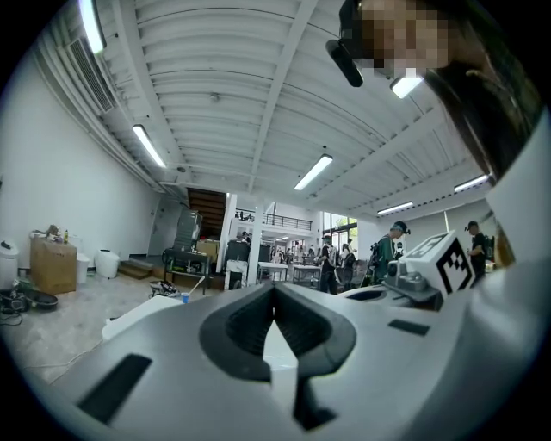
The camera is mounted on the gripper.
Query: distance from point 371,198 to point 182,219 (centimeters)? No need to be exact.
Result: 548 cm
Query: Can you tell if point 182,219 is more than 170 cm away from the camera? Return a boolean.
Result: true
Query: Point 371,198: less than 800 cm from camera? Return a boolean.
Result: true
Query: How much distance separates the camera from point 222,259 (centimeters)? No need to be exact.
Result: 337 cm
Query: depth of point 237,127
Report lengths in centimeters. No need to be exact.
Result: 170 cm
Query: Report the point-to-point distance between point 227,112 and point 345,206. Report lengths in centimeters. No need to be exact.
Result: 428 cm
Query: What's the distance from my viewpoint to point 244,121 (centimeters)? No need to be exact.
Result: 160 cm
